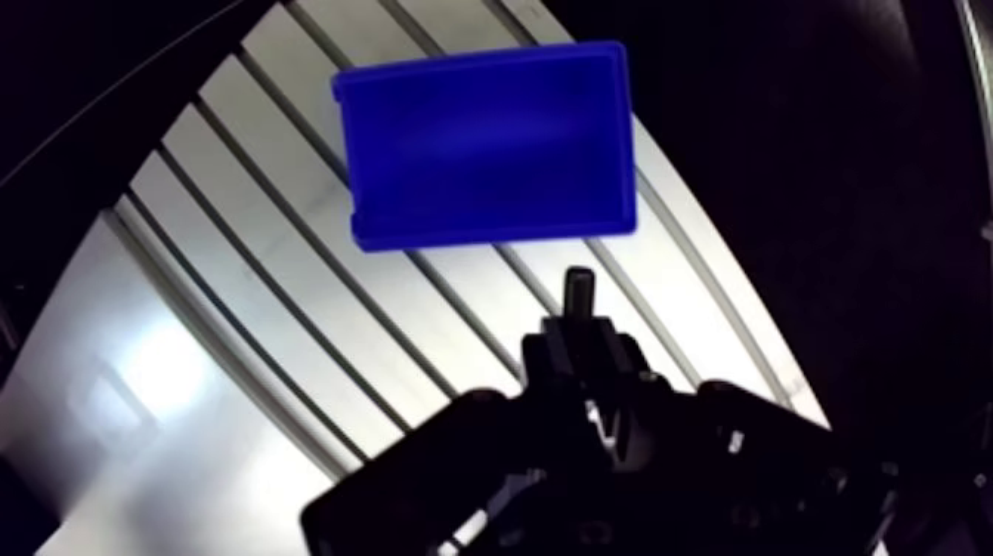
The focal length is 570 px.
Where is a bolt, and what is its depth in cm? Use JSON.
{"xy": [581, 286], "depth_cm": 18.0}
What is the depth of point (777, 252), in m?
1.28
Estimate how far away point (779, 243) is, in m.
1.28
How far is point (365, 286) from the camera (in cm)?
39.8
